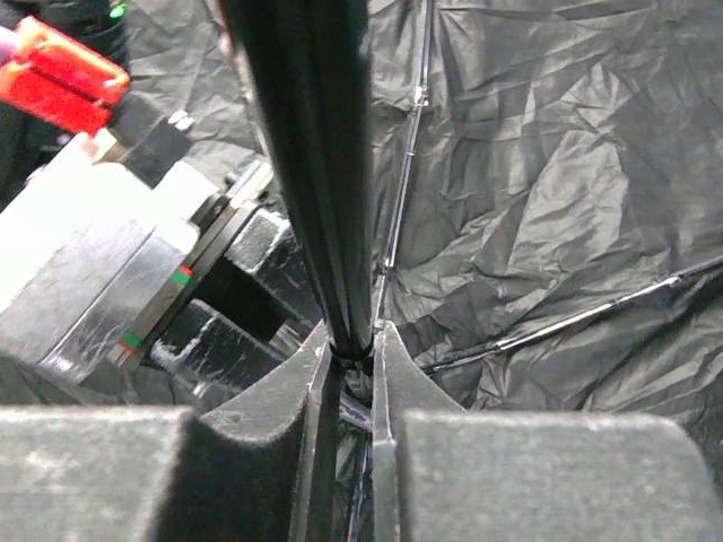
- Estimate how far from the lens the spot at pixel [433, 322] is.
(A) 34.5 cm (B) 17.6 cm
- (A)
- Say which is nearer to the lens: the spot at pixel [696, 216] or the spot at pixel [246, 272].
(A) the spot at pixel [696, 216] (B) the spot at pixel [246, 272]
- (B)
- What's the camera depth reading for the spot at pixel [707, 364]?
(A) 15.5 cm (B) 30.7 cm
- (B)
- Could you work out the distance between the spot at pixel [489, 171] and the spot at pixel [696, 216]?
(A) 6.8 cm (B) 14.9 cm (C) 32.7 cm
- (B)
